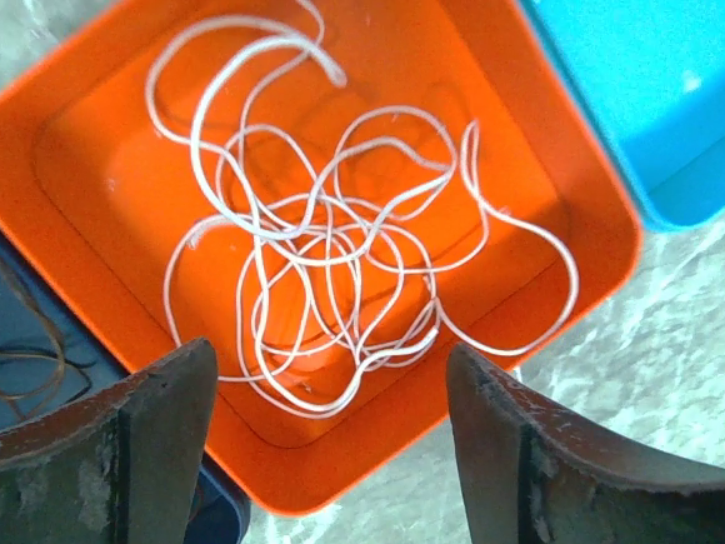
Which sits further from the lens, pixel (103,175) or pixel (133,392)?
pixel (103,175)
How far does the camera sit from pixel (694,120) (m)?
0.261
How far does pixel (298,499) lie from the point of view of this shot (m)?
0.215
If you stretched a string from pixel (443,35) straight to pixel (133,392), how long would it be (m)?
0.202
